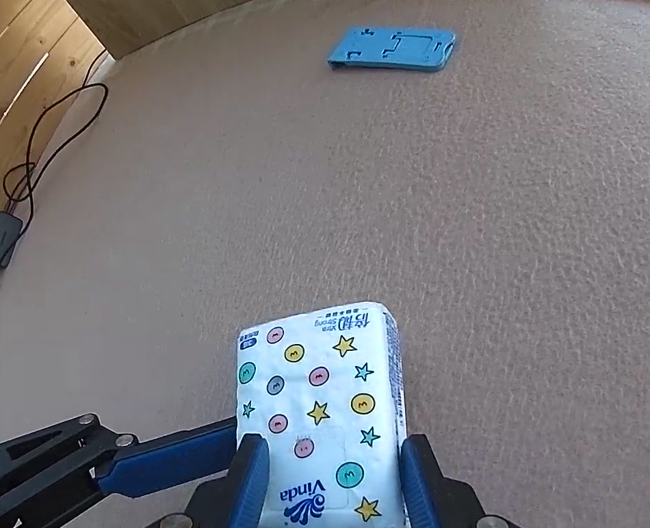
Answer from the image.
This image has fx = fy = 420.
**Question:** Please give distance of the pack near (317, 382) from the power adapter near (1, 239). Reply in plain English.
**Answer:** The estimated distance from the power adapter near (1, 239) to the pack near (317, 382) is 0.506 m.

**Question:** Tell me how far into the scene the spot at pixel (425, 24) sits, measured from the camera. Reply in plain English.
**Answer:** The spot at pixel (425, 24) lies at roughly 0.252 m from the camera.

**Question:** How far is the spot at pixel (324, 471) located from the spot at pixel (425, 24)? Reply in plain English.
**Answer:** The direct distance between the spot at pixel (324, 471) and the spot at pixel (425, 24) works out to 0.277 m.

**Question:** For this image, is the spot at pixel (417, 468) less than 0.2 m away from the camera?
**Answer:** yes

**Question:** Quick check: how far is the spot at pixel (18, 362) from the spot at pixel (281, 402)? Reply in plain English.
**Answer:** From the spot at pixel (18, 362) to the spot at pixel (281, 402) it is 0.371 m.

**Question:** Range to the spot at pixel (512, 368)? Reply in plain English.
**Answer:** Seen from the camera, the spot at pixel (512, 368) lies at a depth of 0.144 m.

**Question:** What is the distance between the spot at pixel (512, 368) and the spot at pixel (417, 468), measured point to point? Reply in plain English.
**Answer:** The estimated distance from the spot at pixel (417, 468) to the spot at pixel (512, 368) is 0.073 m.

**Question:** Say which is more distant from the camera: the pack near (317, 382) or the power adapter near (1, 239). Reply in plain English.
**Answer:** Comparing the power adapter near (1, 239) and the pack near (317, 382), the more distant object is the power adapter.

